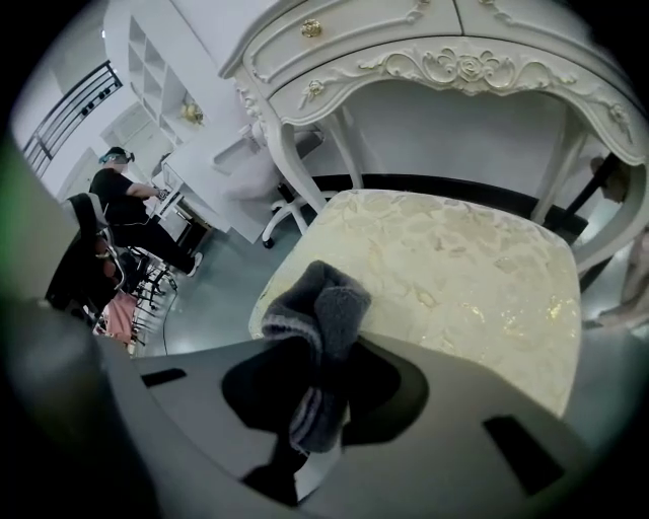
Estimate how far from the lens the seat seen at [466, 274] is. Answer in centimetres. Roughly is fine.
around 10 centimetres

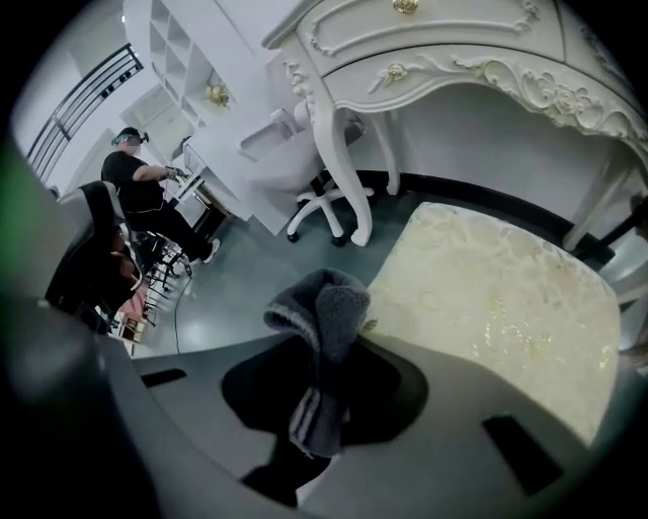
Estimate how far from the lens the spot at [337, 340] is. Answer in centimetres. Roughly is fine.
around 8 centimetres

